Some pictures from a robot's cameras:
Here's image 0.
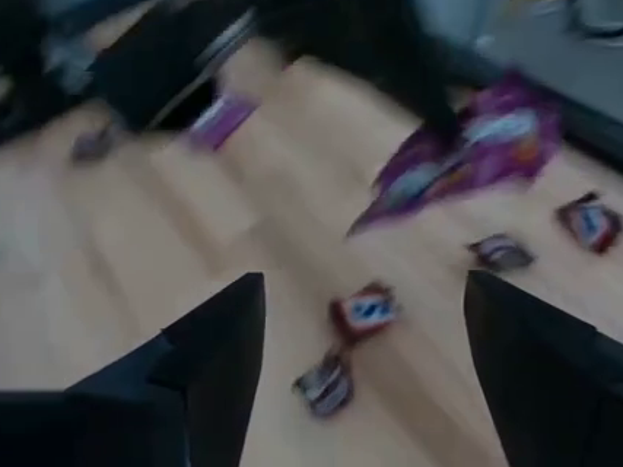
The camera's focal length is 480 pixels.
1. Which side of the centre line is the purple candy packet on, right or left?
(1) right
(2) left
(1)
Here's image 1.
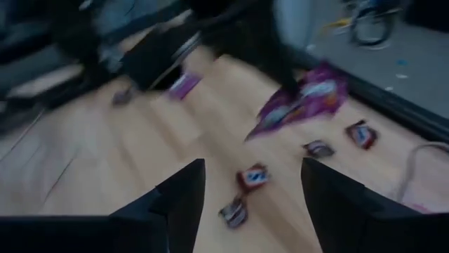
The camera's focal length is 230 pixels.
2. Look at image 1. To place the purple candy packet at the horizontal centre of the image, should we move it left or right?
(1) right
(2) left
(2)
